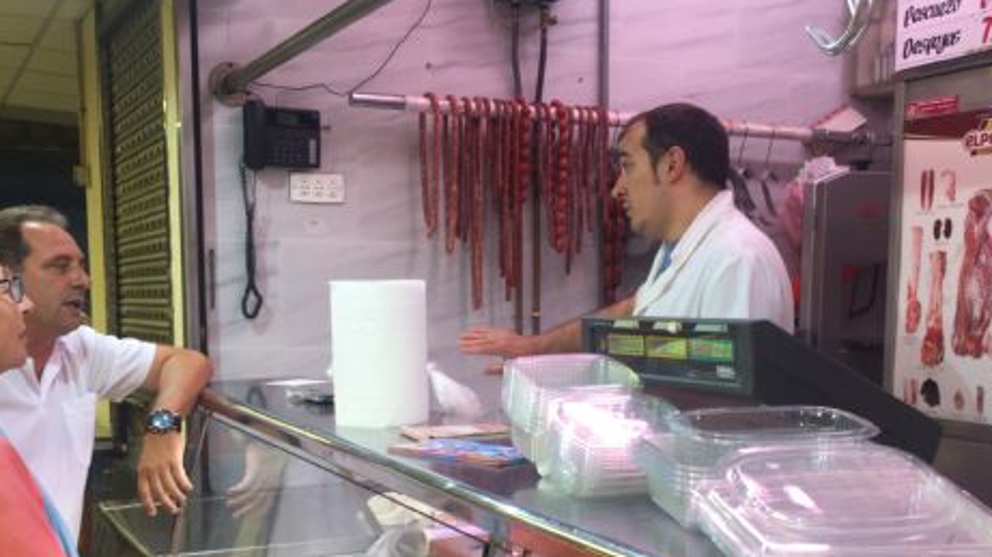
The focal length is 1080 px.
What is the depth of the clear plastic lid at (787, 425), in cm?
144.5
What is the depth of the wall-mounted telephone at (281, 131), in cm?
422.3
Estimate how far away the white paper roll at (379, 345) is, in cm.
218.9
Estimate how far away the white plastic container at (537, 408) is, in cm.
183.9
